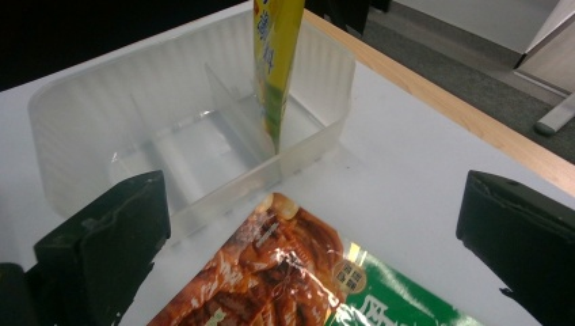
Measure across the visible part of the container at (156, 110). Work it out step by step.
Actual size ~ 23.8 cm
Edge pixels: (43, 190), (353, 59)
Apparent size = sqrt((353 - 43)**2 + (190 - 59)**2) = 337 px
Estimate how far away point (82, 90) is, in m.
0.249
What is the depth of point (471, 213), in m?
0.080
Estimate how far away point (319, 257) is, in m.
0.223
